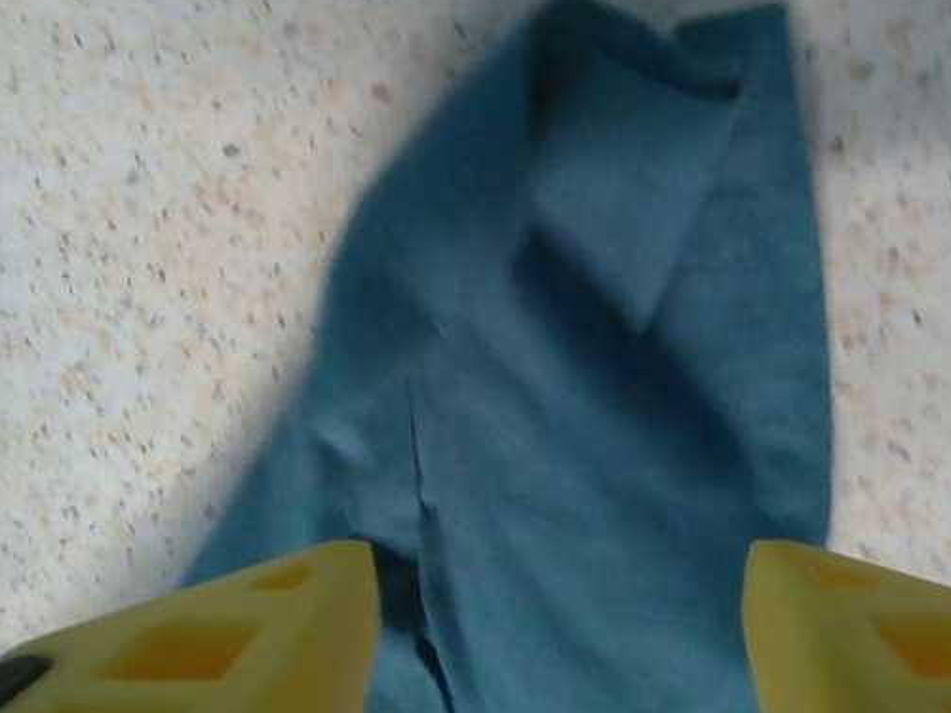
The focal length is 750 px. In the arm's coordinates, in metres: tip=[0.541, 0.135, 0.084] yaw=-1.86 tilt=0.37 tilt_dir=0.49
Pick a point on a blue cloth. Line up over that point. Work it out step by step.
Blue cloth: pixel (560, 405)
Where the gripper would land: (636, 417)
Offset right in the image ≈ -0.015 m
Offset up in the image ≈ 0.002 m
Image right, in the arm's axes = (cos(yaw), sin(yaw)) = (cos(-1.86), sin(-1.86)) = (-0.285, -0.958)
Image up, in the arm's axes = (-sin(yaw), cos(yaw)) = (0.958, -0.285)
Move = offset right × image right + offset up × image up = -0.015 × (-0.285, -0.958) + 0.002 × (0.958, -0.285) = (0.006, 0.014) m
Target = tip + move = (0.541, 0.135) + (0.006, 0.014) = (0.547, 0.149) m
Length of the move = √(0.006² + 0.014²) = 0.015 m
Lined up already (within 0.02 m)? 0.015 < 0.02, so yes
